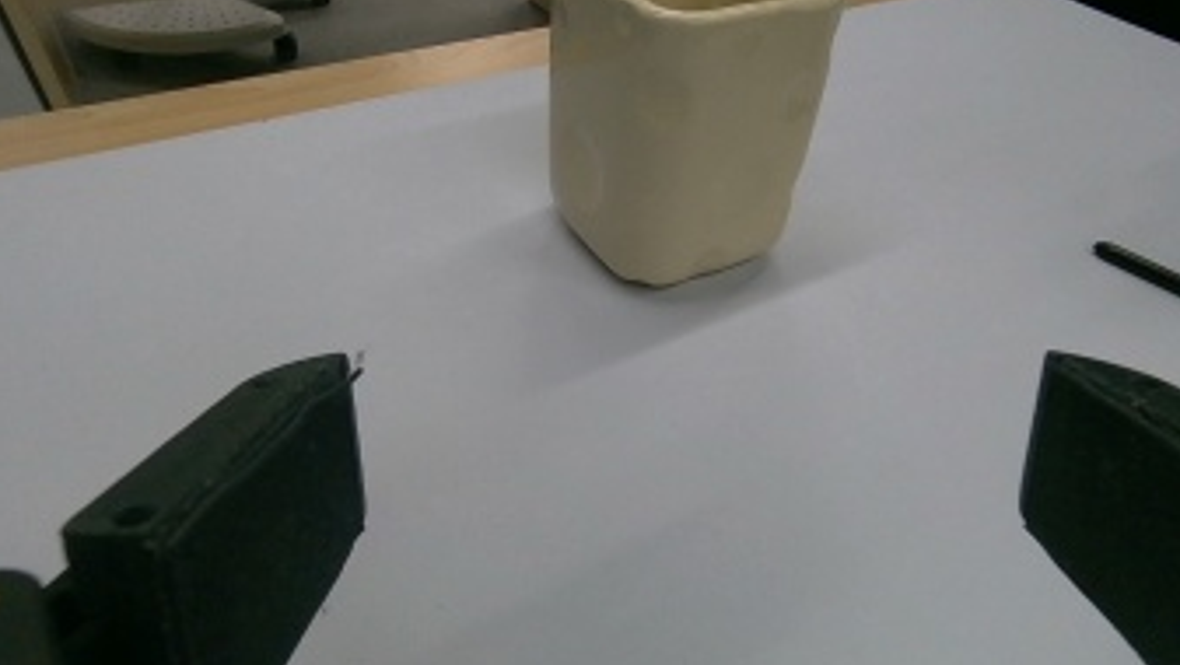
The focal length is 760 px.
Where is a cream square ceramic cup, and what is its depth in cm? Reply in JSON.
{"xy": [691, 15], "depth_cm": 21.9}
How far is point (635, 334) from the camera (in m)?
0.28
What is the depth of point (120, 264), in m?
0.29
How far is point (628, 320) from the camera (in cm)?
28.1
